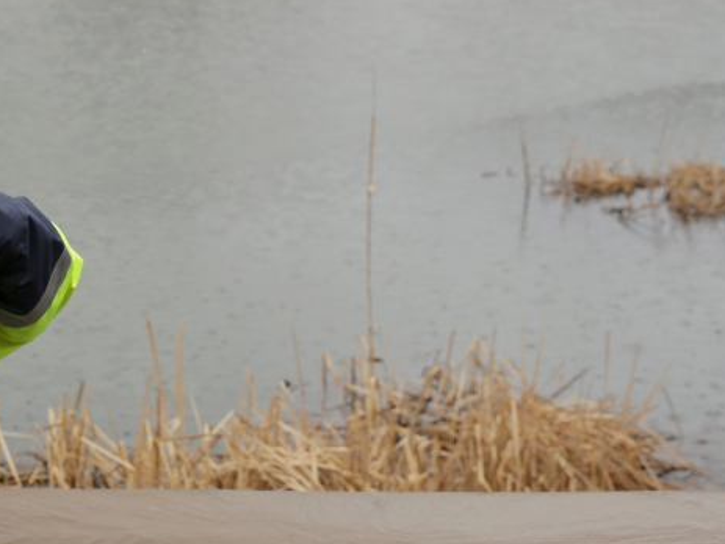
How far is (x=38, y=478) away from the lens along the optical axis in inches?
167

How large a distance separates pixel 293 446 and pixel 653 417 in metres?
1.48

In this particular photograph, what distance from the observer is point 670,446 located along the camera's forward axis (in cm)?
468

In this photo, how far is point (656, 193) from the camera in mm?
8095

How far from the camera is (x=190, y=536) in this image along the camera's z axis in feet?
7.30

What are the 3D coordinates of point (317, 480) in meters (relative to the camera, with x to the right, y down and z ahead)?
(-0.13, 0.59, 3.93)

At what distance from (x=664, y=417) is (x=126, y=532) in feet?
10.9

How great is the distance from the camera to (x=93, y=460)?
416cm

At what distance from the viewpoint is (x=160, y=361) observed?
17.9 feet

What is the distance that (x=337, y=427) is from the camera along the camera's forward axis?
493 cm

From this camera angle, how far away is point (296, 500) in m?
2.46

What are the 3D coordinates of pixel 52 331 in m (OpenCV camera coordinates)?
(-1.32, 0.25, 5.88)

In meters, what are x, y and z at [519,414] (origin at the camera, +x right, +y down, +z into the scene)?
(0.48, 0.44, 4.37)

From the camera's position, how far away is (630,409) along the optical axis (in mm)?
4918

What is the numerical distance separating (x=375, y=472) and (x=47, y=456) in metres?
0.99
